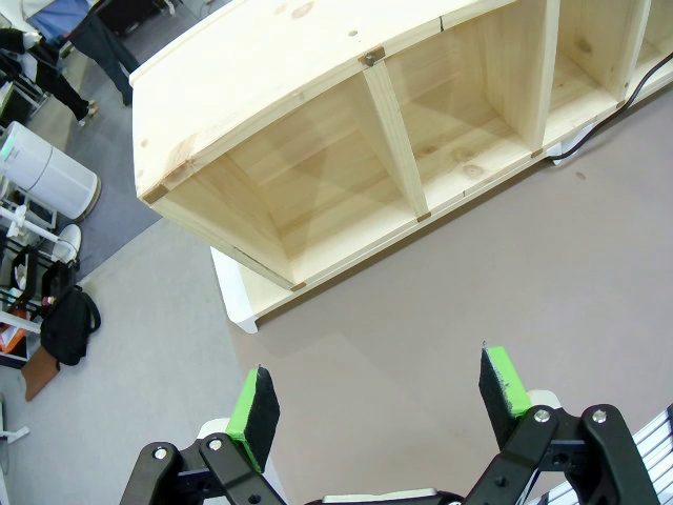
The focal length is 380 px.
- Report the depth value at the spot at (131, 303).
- 1.781 meters
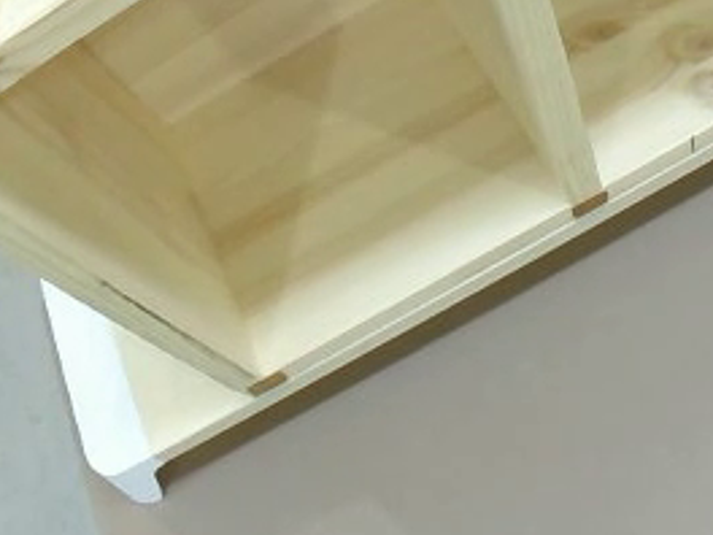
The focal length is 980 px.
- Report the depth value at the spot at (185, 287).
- 0.458 meters
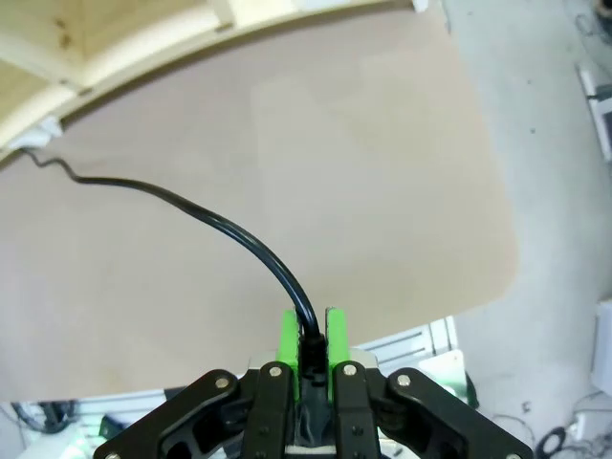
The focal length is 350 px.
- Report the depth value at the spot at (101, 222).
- 0.414 meters
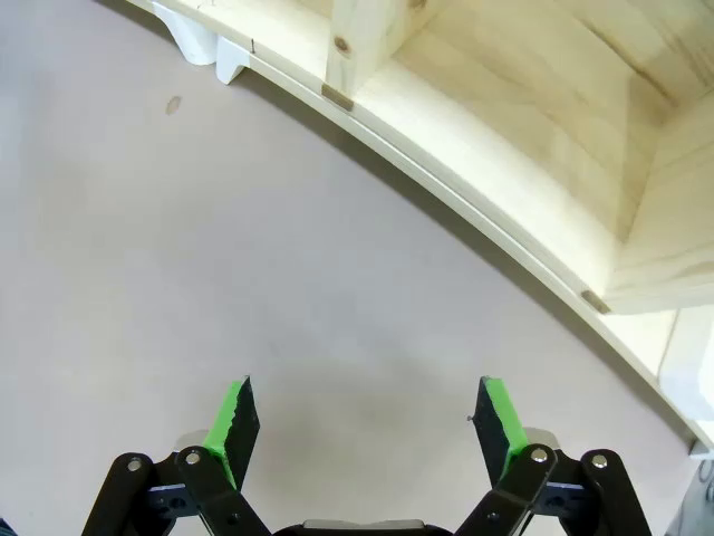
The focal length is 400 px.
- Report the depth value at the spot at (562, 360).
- 0.271 meters
